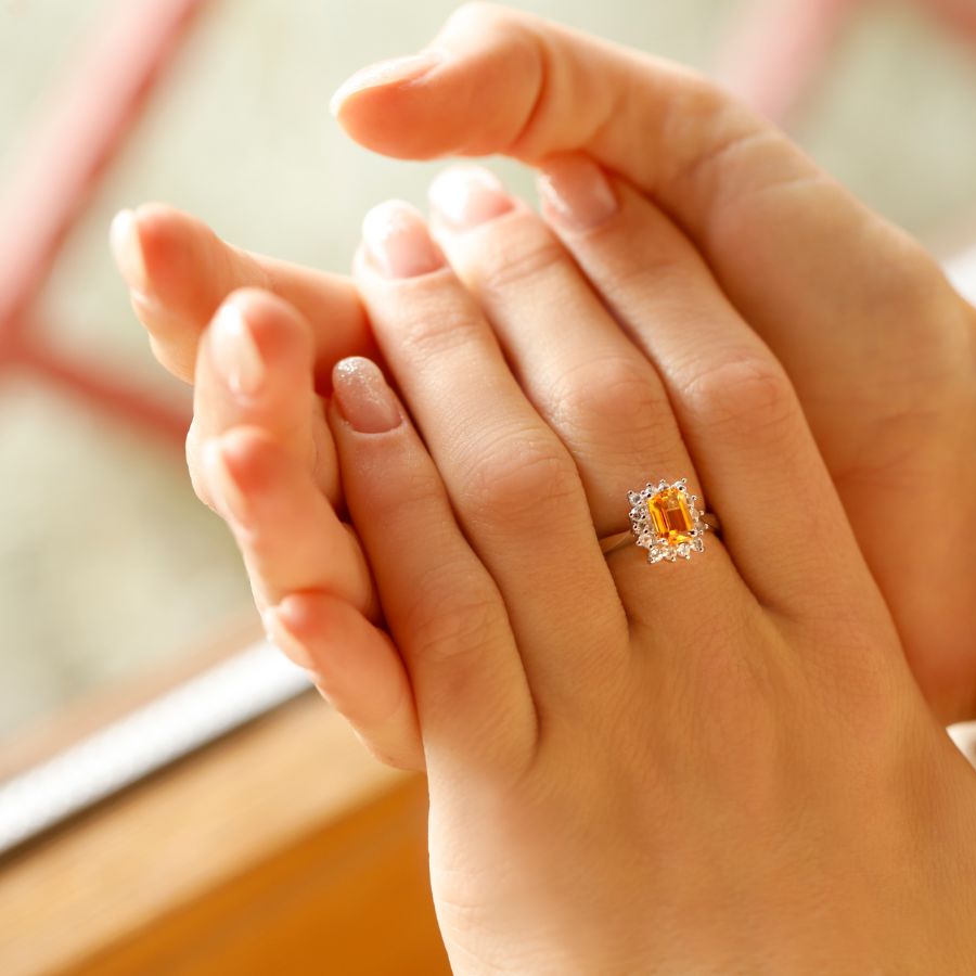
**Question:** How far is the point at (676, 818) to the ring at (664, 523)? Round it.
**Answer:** 5 cm

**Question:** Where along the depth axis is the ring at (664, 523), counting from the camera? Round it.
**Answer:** 33 cm

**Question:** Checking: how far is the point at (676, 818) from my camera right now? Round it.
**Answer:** 31 cm

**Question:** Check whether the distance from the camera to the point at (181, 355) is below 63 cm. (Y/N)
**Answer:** Y

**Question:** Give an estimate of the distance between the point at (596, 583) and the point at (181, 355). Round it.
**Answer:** 7 cm

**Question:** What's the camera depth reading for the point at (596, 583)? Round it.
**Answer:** 32 cm

